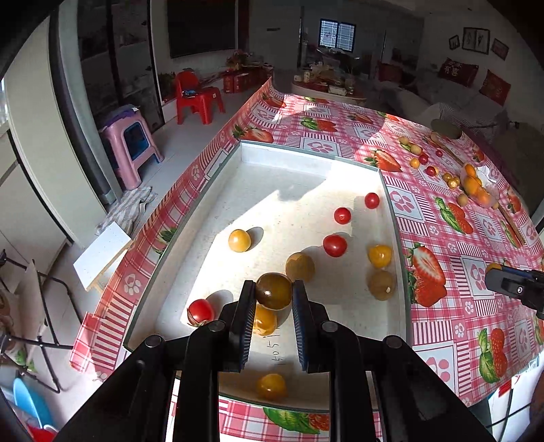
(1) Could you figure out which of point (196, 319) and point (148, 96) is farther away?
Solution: Point (148, 96)
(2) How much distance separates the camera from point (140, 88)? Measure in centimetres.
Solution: 119.3 cm
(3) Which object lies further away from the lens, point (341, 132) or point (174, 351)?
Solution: Point (341, 132)
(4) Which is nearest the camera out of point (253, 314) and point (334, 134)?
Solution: Point (253, 314)
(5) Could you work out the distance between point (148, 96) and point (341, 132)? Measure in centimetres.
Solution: 184.2 cm
